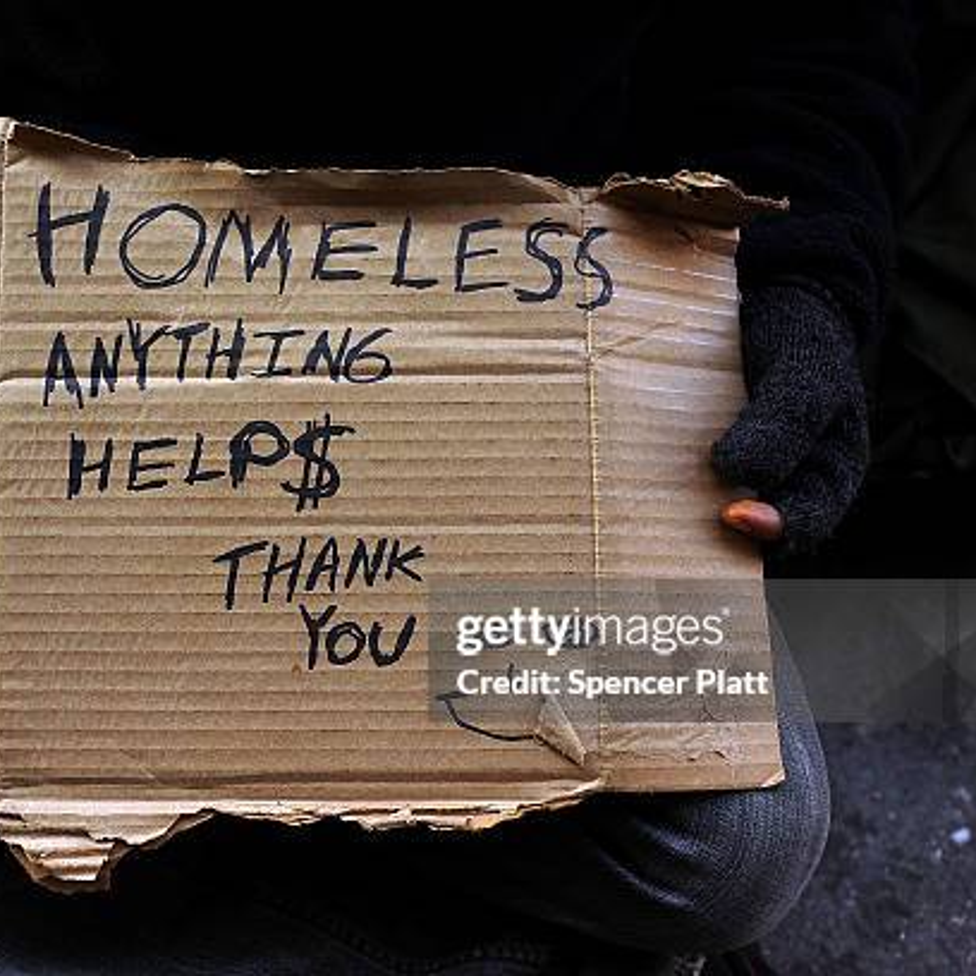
Operator: Guess how far the black fingerless glove at 797,412 is from the lens.
A) 230.3cm
B) 115.4cm
C) 459.7cm
Robot: B
